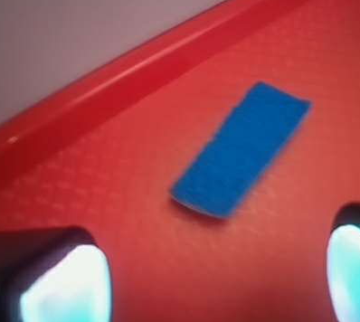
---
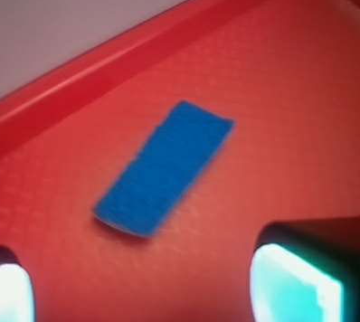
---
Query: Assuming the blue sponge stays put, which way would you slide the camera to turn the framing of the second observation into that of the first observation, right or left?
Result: left
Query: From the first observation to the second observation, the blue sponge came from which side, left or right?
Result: right
